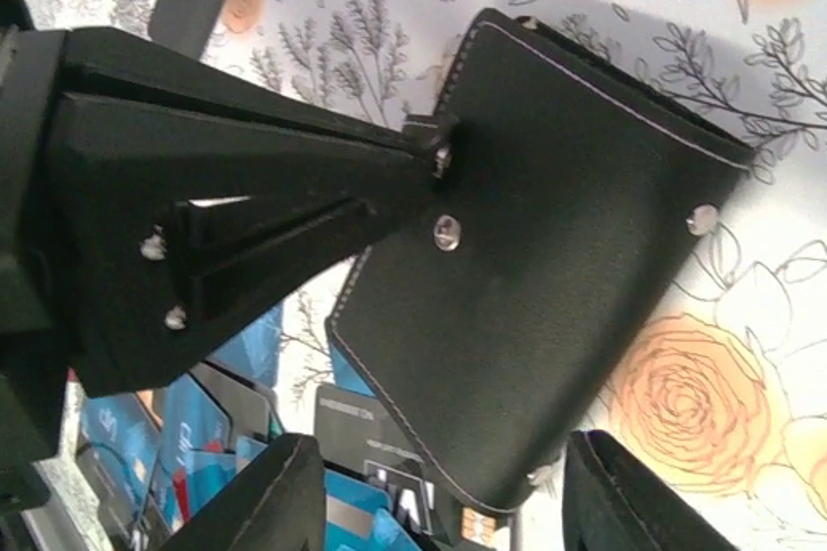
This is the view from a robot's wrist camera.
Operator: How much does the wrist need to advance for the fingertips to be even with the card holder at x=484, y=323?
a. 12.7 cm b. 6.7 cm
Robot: b
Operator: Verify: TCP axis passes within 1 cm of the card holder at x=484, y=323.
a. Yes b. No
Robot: b
